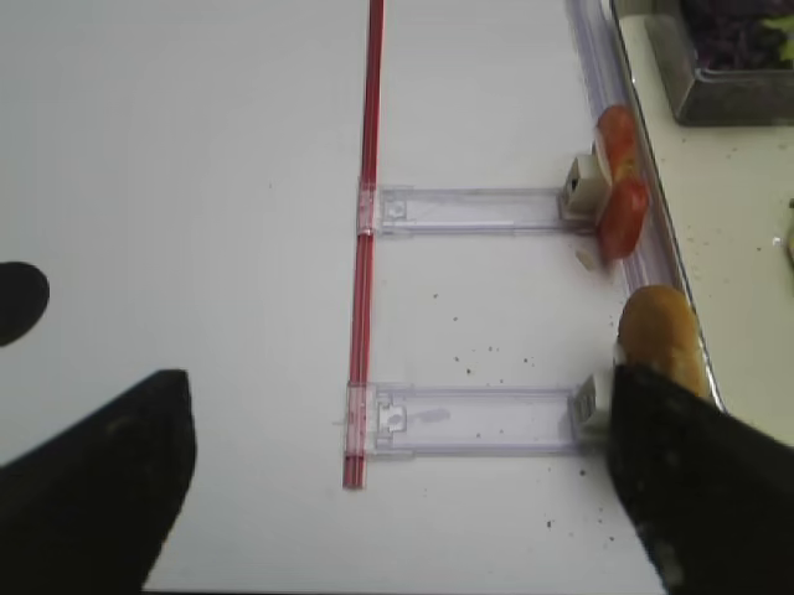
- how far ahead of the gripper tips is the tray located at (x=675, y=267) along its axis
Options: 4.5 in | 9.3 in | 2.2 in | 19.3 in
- 9.3 in
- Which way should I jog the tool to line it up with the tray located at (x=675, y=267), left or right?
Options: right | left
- right
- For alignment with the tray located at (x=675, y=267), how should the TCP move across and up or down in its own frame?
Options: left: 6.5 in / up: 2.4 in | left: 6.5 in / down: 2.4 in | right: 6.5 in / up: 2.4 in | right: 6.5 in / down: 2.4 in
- right: 6.5 in / down: 2.4 in
